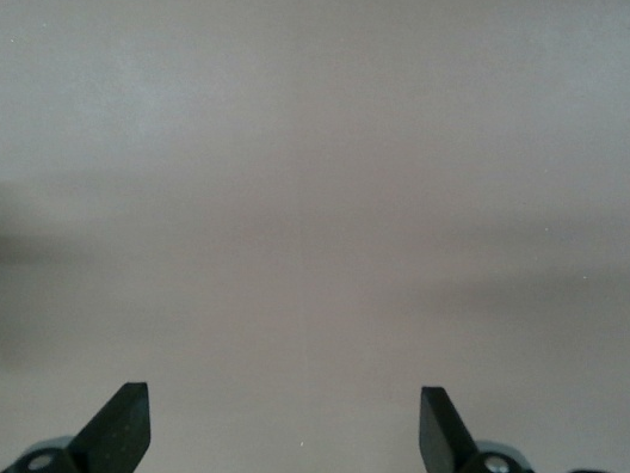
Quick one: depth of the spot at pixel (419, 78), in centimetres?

52.6

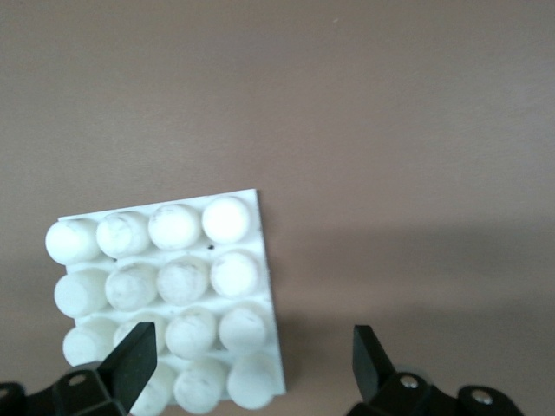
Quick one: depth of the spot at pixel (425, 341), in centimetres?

20.1

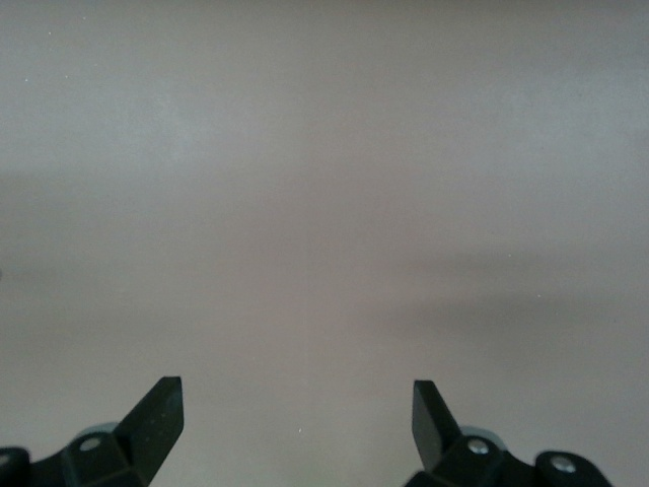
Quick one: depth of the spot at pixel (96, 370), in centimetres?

61.5

